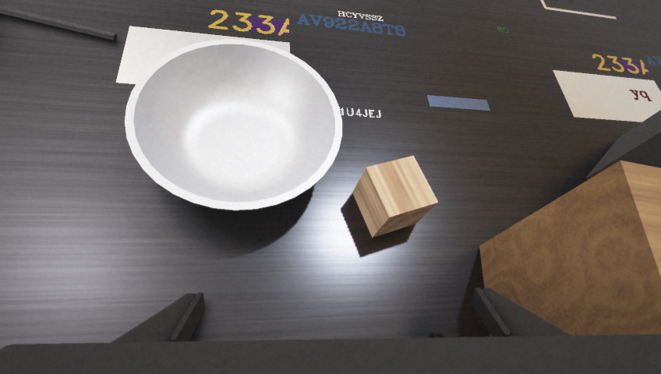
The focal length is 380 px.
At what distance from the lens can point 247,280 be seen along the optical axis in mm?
150

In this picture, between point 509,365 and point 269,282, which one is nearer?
point 509,365

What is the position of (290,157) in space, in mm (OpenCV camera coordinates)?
(-18, -13, 174)

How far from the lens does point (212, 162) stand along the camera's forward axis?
166mm

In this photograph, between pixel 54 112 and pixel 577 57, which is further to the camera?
pixel 577 57

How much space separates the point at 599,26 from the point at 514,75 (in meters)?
0.111

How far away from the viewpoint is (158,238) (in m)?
0.151

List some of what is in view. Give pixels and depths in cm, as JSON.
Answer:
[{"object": "bowl", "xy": [233, 124], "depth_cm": 17.7}, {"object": "block", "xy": [393, 195], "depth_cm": 15.3}]

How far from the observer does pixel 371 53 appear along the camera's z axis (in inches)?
8.82

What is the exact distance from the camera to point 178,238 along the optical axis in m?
0.152

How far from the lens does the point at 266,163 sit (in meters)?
0.171

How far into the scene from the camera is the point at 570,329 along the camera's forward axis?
0.119 meters

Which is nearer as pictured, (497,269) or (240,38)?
(497,269)

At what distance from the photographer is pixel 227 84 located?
180mm

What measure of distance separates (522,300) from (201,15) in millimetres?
212

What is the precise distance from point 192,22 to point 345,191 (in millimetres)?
127

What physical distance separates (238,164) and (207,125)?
0.025 m

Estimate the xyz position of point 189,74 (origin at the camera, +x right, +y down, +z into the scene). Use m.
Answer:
(-0.063, -0.050, 0.169)
